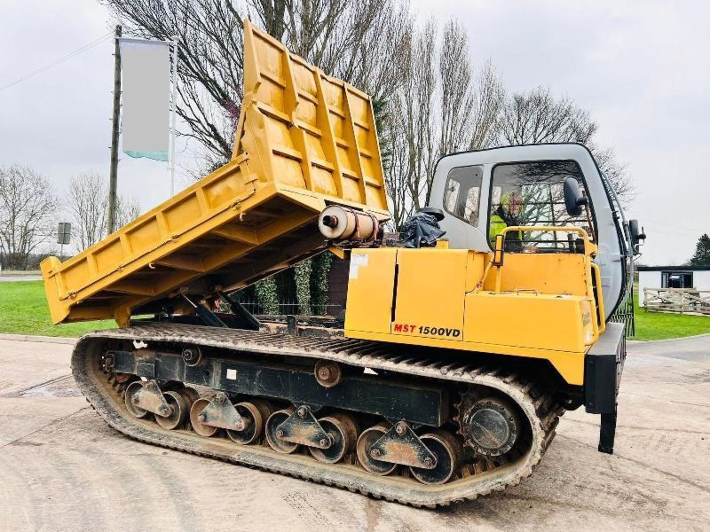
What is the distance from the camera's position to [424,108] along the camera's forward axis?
66.7 feet

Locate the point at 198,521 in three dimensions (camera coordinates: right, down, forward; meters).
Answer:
(-1.00, 1.64, 3.64)

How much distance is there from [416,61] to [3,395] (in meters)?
16.8

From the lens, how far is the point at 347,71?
15461 millimetres

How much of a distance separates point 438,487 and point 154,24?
14340 mm

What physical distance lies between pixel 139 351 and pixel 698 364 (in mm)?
10604

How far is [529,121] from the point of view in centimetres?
2789

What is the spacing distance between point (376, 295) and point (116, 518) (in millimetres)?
2241

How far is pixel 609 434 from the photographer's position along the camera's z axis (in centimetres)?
385

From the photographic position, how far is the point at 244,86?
4.53 metres

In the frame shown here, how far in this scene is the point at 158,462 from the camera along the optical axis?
4.75 m

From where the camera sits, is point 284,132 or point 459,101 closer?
point 284,132

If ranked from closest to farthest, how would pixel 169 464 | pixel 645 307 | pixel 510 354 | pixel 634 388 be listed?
1. pixel 510 354
2. pixel 169 464
3. pixel 634 388
4. pixel 645 307

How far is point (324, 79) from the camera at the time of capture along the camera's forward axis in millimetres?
5406

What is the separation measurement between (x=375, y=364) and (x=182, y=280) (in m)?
2.61

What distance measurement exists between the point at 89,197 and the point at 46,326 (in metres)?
36.6

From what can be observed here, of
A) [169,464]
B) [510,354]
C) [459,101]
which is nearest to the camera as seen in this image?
[510,354]

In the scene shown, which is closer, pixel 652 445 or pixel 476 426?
pixel 476 426

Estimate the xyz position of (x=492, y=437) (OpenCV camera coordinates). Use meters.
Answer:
(0.89, 1.12, 3.69)

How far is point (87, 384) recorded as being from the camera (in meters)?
5.71

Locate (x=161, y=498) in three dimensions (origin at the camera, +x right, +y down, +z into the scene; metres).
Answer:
(-1.36, 1.63, 4.00)

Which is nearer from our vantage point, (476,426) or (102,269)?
(476,426)

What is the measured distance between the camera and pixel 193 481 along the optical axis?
4344mm
